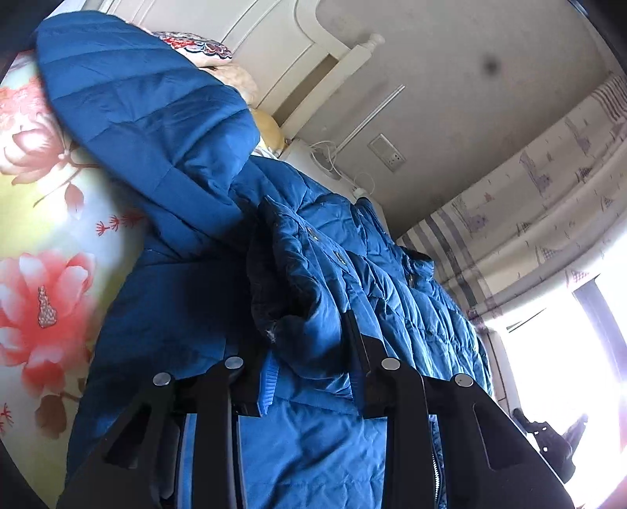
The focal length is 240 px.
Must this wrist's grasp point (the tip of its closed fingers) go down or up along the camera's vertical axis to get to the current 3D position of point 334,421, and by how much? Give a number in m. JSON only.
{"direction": "down", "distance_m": 0.065}

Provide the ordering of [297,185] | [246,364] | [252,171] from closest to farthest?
[246,364]
[252,171]
[297,185]

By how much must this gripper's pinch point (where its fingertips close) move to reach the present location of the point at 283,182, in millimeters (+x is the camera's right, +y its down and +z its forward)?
(-32, -114, 108)

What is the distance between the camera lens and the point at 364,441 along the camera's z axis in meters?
0.125

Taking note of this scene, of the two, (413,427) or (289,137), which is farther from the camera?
(289,137)

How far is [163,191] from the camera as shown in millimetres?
109

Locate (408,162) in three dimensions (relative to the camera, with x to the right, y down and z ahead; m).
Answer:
(0.410, -0.431, 0.952)

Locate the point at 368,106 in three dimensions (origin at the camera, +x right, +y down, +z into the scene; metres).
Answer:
(0.211, -0.611, 0.807)

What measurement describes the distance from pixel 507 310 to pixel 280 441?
65.6 cm

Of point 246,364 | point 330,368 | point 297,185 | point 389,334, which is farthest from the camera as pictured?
point 297,185

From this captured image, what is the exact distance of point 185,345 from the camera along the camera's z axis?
10.0cm

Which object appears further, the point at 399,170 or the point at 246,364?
the point at 399,170

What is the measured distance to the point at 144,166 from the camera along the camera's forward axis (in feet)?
0.341

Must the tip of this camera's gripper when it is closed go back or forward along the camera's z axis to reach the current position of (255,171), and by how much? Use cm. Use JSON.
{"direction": "forward", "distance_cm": 9.1}

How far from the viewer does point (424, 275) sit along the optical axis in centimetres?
35.6

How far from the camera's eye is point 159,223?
0.366ft

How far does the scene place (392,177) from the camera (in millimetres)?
1010

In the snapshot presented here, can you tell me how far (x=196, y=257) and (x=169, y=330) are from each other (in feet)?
0.149

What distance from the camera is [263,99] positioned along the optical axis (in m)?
0.786

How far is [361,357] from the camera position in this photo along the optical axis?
0.269 feet

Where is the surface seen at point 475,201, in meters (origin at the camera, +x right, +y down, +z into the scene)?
(0.607, -0.224, 0.756)

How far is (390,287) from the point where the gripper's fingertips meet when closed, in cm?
11.9

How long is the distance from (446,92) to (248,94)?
2.578ft

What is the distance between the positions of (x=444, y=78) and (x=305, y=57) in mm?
565

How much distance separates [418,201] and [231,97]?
3.571ft

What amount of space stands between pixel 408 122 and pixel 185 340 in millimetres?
1051

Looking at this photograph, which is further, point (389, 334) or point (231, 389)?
point (389, 334)
